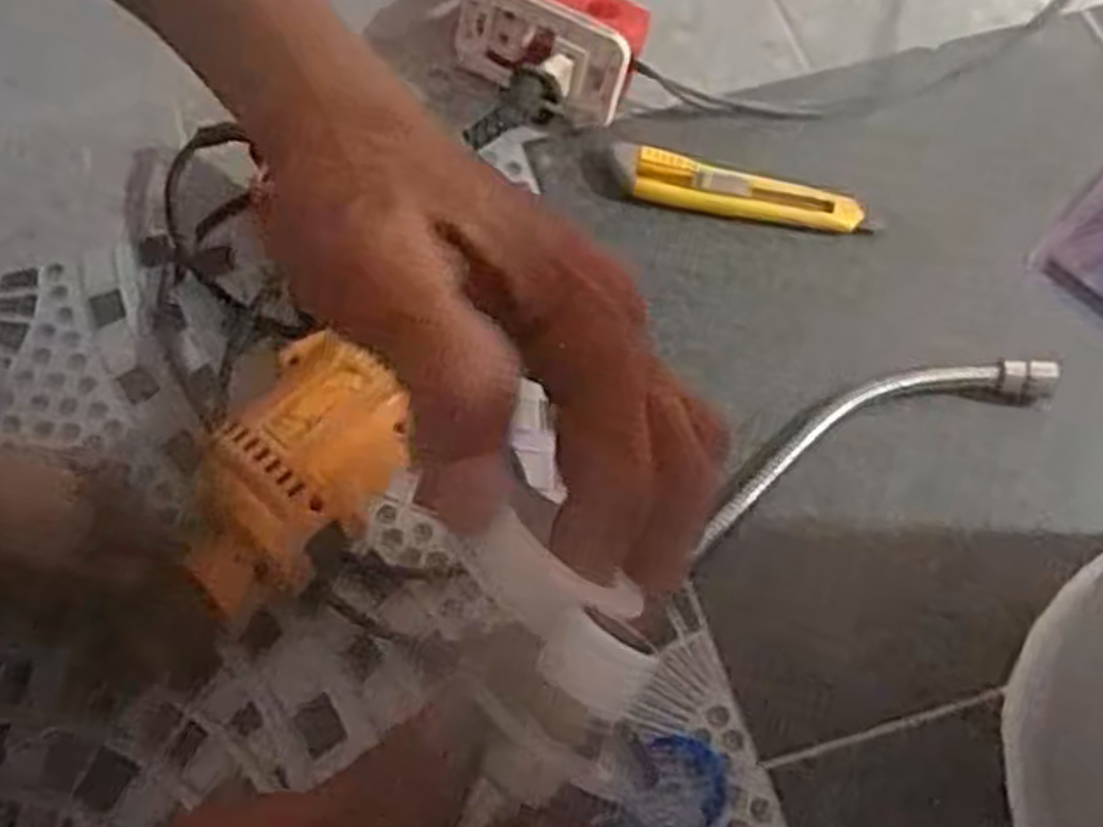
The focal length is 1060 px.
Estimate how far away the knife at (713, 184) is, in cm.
64.1
